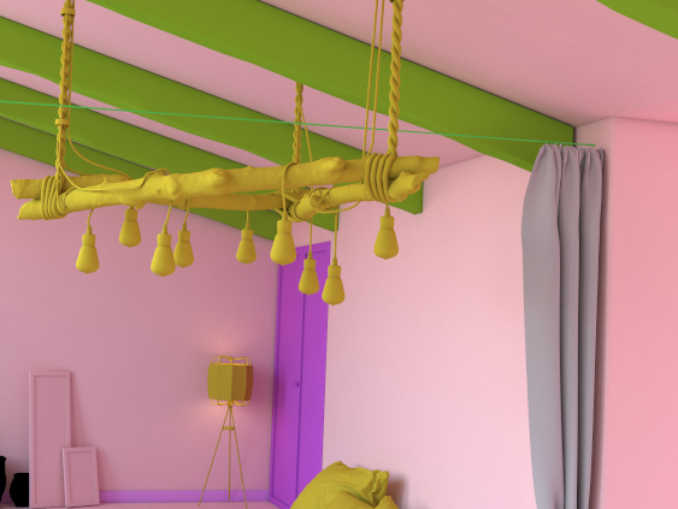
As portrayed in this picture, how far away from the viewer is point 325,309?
946cm

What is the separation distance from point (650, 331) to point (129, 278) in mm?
6293

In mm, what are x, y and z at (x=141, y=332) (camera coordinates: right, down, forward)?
(-1966, 779, 10532)

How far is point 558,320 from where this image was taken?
5.29 m

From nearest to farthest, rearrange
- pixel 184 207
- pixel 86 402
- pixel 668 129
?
pixel 184 207 < pixel 668 129 < pixel 86 402

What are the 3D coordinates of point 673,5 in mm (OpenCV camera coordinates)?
(1064, -794, 3480)

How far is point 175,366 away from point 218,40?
605 cm

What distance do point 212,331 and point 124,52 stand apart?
4569 millimetres

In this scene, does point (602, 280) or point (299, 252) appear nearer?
point (602, 280)

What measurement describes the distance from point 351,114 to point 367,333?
92.3 inches

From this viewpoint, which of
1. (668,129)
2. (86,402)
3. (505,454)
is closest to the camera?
(668,129)

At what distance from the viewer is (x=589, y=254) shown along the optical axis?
5340mm

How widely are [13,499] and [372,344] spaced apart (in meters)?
3.98

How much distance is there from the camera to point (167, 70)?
6820 mm

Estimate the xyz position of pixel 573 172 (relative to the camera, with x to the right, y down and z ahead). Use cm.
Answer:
(115, -40, 534)

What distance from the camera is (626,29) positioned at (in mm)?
4341

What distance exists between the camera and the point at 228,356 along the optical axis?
1057 cm

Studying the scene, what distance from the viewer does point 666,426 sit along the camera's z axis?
5384mm

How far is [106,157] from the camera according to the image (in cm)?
1037

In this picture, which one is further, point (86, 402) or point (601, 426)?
point (86, 402)

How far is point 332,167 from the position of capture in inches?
161

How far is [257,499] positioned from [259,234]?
107 inches

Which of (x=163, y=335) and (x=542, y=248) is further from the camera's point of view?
(x=163, y=335)
